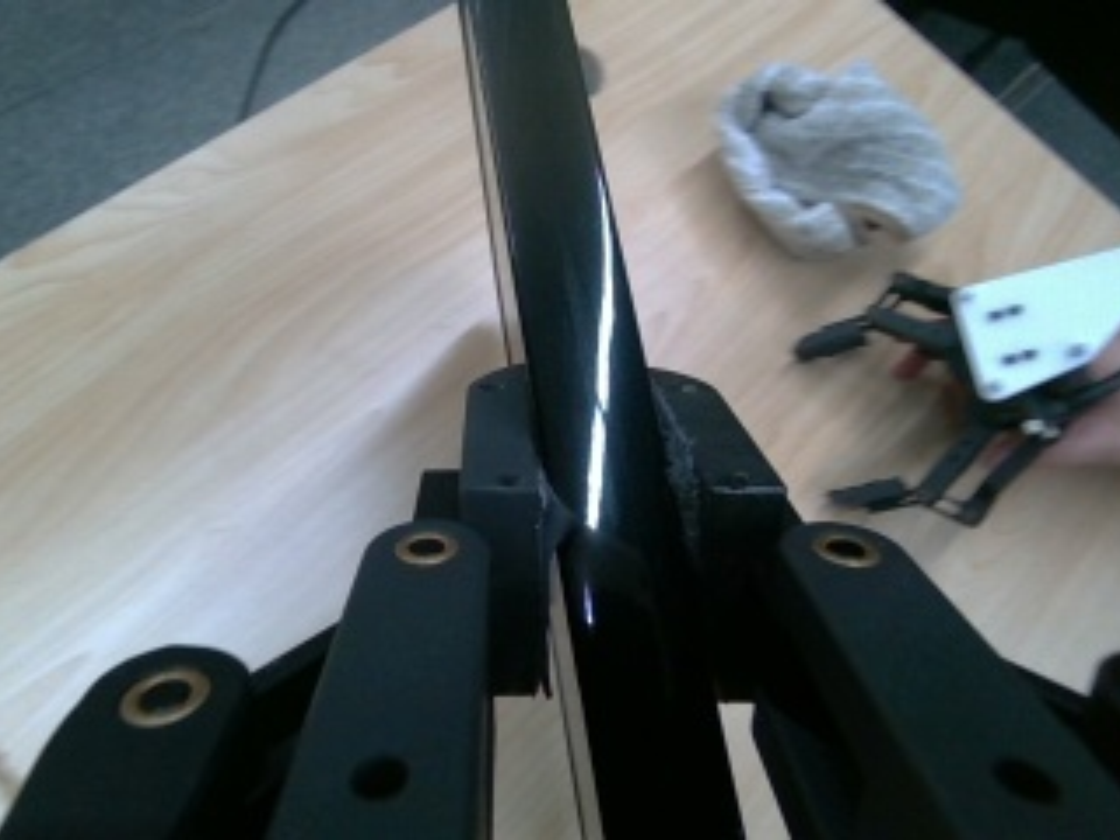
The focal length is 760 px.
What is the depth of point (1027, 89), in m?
1.479
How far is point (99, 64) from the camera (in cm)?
118.5
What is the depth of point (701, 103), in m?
0.503
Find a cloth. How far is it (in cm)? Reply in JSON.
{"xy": [834, 148], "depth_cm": 43.2}
